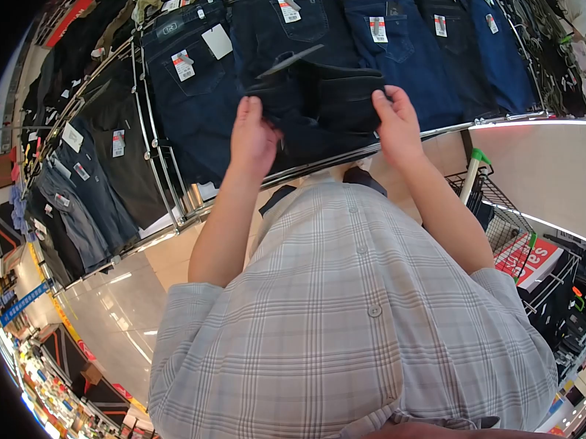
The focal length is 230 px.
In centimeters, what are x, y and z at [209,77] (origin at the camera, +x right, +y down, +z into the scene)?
(-25.3, -40.1, 53.0)

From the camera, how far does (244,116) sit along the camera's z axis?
0.33 metres

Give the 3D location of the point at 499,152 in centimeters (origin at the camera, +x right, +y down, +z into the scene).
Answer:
(128.0, -42.6, 94.0)

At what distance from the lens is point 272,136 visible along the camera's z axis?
0.38 metres

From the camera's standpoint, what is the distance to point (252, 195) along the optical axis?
36.0cm

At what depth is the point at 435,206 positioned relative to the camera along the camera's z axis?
0.955ft

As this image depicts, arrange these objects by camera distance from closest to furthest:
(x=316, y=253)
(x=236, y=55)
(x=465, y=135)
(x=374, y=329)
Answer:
(x=374, y=329) < (x=316, y=253) < (x=236, y=55) < (x=465, y=135)

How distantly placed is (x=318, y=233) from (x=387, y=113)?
0.20m

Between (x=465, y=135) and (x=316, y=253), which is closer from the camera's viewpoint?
(x=316, y=253)

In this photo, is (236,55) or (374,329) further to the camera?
(236,55)

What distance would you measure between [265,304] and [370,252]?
0.408 feet

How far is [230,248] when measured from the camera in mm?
355

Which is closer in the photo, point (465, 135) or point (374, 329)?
point (374, 329)

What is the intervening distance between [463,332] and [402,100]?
332 mm

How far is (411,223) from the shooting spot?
28.6 cm

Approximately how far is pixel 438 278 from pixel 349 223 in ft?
0.45

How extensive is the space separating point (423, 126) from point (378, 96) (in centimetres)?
36.3

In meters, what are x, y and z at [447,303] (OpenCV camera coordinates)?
(0.140, 0.079, 0.164)

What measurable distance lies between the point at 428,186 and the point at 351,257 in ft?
0.55

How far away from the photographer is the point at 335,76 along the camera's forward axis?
0.30 meters

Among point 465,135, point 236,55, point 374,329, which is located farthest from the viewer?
point 465,135

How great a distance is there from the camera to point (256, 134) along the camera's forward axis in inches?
12.57

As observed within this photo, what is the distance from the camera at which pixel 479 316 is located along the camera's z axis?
14.3cm
